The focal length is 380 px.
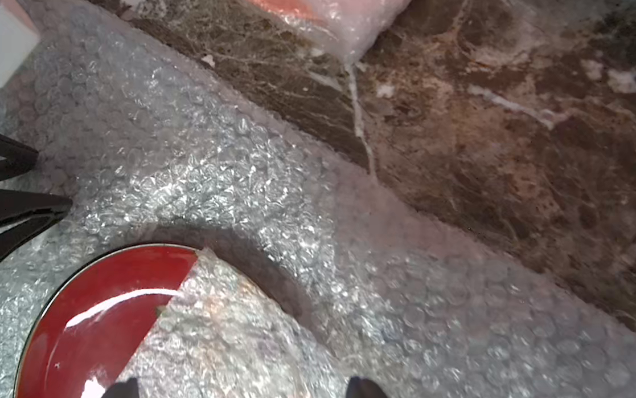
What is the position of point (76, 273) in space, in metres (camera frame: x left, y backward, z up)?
(0.128, -0.183, -0.037)

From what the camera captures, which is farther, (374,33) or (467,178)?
(467,178)

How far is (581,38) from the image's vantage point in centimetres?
21.9

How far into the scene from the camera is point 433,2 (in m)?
0.22

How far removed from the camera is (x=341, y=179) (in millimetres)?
211

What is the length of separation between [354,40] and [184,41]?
0.10 metres

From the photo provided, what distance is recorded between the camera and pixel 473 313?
20.7cm

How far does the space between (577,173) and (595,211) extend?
0.72 inches

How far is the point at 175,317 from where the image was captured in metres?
0.19

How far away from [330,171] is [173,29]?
124mm

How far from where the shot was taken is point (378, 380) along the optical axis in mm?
204

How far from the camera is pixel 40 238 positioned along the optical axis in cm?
20.3

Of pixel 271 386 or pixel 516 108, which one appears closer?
pixel 271 386

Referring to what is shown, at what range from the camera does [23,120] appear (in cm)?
20.8

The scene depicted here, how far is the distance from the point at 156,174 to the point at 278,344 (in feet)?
0.36

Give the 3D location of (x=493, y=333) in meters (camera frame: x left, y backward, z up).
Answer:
(-0.079, -0.206, -0.059)

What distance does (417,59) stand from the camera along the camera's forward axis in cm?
21.7

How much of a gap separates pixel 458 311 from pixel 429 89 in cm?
10.5

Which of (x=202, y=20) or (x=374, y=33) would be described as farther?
(x=202, y=20)

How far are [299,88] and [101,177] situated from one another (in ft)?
0.41

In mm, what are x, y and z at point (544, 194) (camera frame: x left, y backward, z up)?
(-105, -213, 3)
